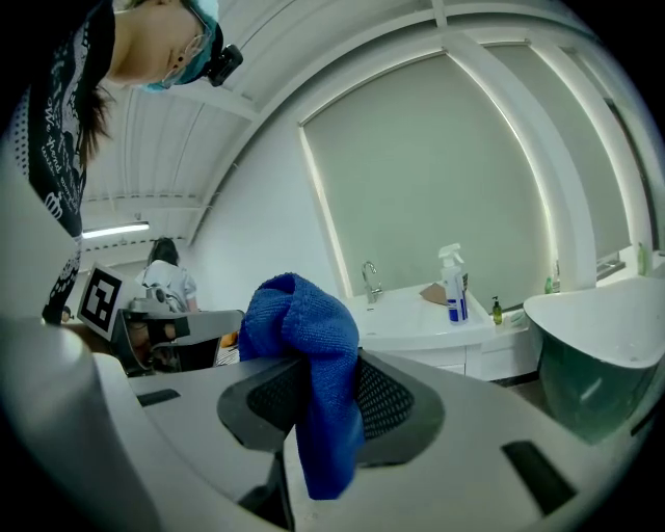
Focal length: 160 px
[INFO] less depth (the blue cloth near <309, 352> vs the spot at <220, 203>): the blue cloth near <309, 352>
[INFO] camera range gap the spot at <233, 198> over the spot at <328, 260>: 0.67 m
[INFO] measured depth of the spot at <266, 262>: 1.62 m
[INFO] farther from viewpoint the spot at <328, 410> vs the spot at <355, 156>: the spot at <355, 156>
[INFO] measured distance the blue cloth near <309, 352> to the spot at <266, 262>: 1.69 m
